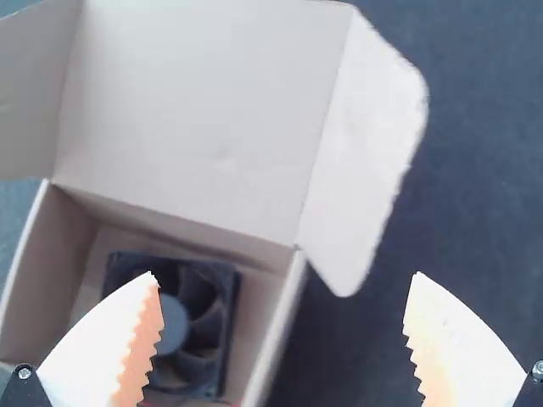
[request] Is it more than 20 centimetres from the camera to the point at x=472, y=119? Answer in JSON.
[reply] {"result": true}
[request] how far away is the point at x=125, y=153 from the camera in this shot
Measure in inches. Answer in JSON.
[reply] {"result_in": 10}
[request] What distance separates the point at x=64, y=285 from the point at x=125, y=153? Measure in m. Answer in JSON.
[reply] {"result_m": 0.13}
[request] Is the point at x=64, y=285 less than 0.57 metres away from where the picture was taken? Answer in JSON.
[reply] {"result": true}
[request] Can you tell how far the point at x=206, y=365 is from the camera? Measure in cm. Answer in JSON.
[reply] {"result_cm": 29}
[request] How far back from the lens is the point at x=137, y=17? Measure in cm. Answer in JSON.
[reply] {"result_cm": 23}
